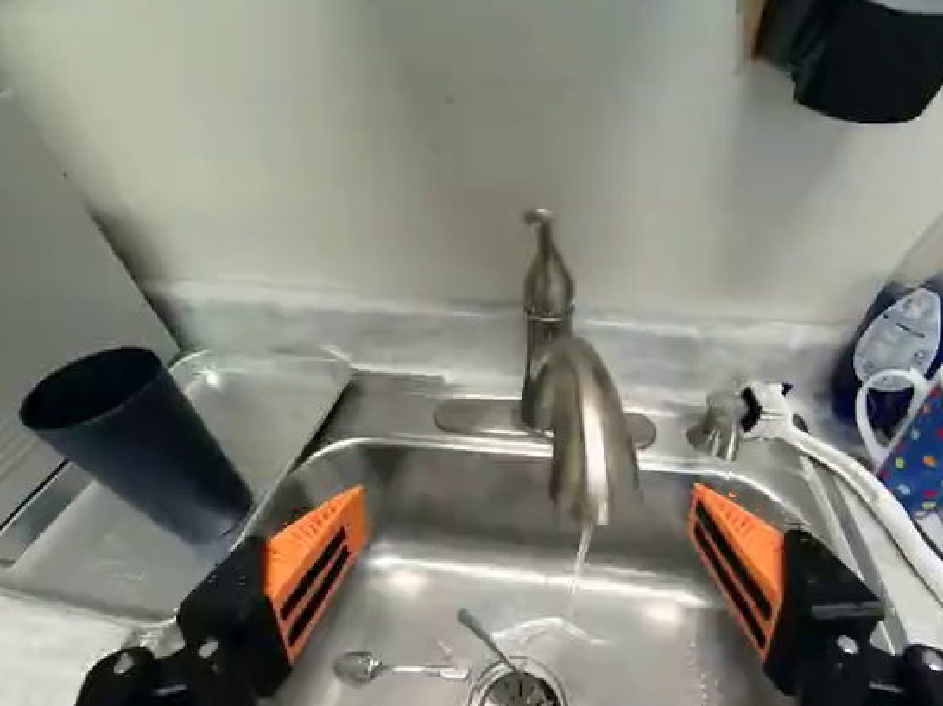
- I'd like to know the width of the dark cup. I need it in centimetres. Use a full sentence.
- To grasp the dark cup, the gripper must open about 8.5 cm.
- Tell me the distance from the viewpoint to the sink. I need it in centimetres. Use a full sentence.
- The distance from the camera to the sink is 48.1 cm.
- What's the distance to the faucet from the camera position? I need it in centimetres. Use a full sentence.
- The faucet has a depth from the camera of 22.2 cm.
- Ranking the dark cup and the tray by distance from the camera, which comes out farther? Use a full sentence.
- Comparing the tray and the dark cup, the more distant object is the tray.
